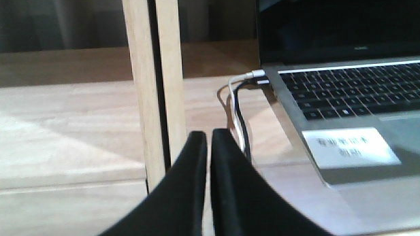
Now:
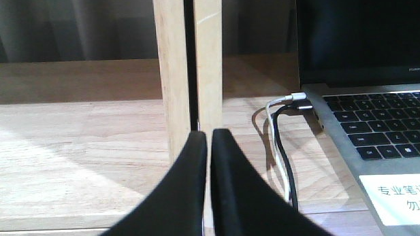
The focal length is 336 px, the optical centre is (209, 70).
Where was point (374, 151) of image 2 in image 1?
[317, 113]
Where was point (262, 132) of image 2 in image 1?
[225, 103]
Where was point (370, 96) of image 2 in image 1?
[319, 72]
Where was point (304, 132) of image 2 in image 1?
[261, 103]
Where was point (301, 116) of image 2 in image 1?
[260, 90]
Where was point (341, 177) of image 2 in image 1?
[288, 135]
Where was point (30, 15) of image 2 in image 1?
[11, 10]
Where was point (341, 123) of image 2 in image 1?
[292, 93]
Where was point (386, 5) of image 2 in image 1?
out of view
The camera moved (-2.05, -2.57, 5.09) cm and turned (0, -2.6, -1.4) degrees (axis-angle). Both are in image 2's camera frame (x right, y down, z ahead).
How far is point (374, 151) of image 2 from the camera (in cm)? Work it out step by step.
Match in image 1: (317, 113)
Lens distortion: small
With the camera's turn undone = (317, 113) rotated by (0, 2.6, 1.4) degrees = (333, 117)
Shift in x = 333 - 374 = -41 px
Pixels from centre = 333 - 209 = 124 px
Depth = (focal length * move right - pixels from centre * move ahead) / shift = (336 * (-2.05) - 124 * 5.09) / (-41) = (-688.8 - 631.16) / (-41) = -1319.96 / (-41) = 32.2 cm
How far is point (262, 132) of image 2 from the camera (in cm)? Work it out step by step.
Match in image 1: (225, 103)
Lens distortion: small
With the camera's turn undone = (225, 103) rotated by (0, 2.6, 1.4) degrees = (240, 104)
Shift in y = 104 - 132 = -28 px
Pixels from centre = 104 - 70 = 34 px
Depth = (focal length * move down - pixels from centre * move ahead) / shift = (336 * (-2.57) - 34 * 5.09) / (-28) = (-863.52 - 173.06) / (-28) = -1036.58 / (-28) = 37.0 cm
